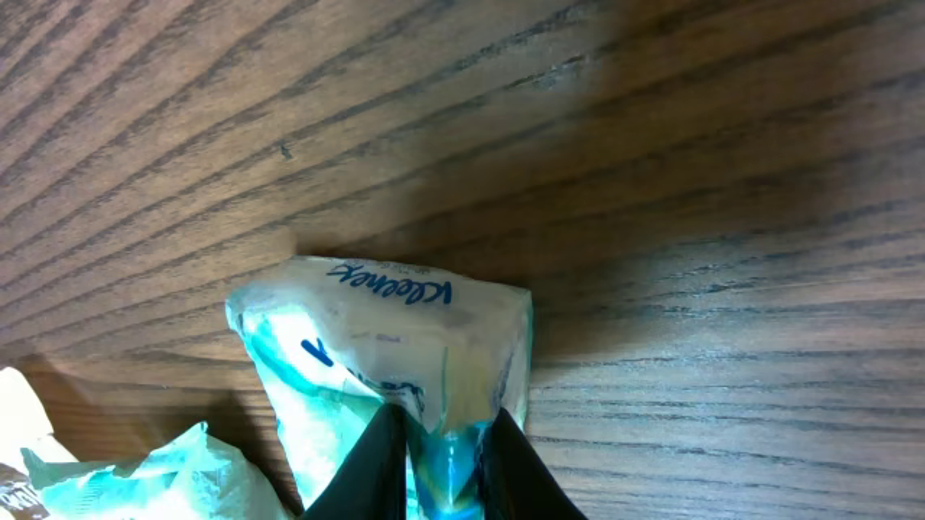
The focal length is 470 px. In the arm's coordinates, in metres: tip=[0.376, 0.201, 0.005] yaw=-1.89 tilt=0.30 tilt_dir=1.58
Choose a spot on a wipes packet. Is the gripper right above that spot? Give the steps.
Wipes packet: at (370, 332)
Spot straight below the gripper: (457, 429)
Offset right in the picture ≈ -0.015 m
Offset up in the picture ≈ 0.024 m
Picture right, in the arm's axes = (cos(yaw), sin(yaw)) = (cos(-1.89), sin(-1.89)) = (-0.314, -0.949)
Picture up, in the arm's axes = (-sin(yaw), cos(yaw)) = (0.949, -0.314)
Move = offset right × picture right + offset up × picture up = -0.015 × (-0.314, -0.949) + 0.024 × (0.949, -0.314) = (0.027, 0.007) m
New position = tip + move = (0.376, 0.201) + (0.027, 0.007) = (0.403, 0.208) m
Distance to move = √(0.027² + 0.007²) = 0.028 m
Lined up (within 0.02 m)? 0.028 ≥ 0.02, so no
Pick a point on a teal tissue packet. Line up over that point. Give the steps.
Teal tissue packet: at (194, 481)
Spot straight below the gripper: (457, 429)
Offset right in the picture ≈ -0.072 m
Offset up in the picture ≈ -0.037 m
Picture right, in the arm's axes = (cos(yaw), sin(yaw)) = (cos(-1.89), sin(-1.89)) = (-0.314, -0.949)
Picture up, in the arm's axes = (-sin(yaw), cos(yaw)) = (0.949, -0.314)
Move = offset right × picture right + offset up × picture up = -0.072 × (-0.314, -0.949) + (-0.037) × (0.949, -0.314) = (-0.013, 0.080) m
New position = tip + move = (0.376, 0.201) + (-0.013, 0.080) = (0.363, 0.281) m
Distance to move = √((-0.013)² + 0.080²) = 0.081 m
Lined up before moving (within 0.02 m)? 0.081 ≥ 0.02, so no
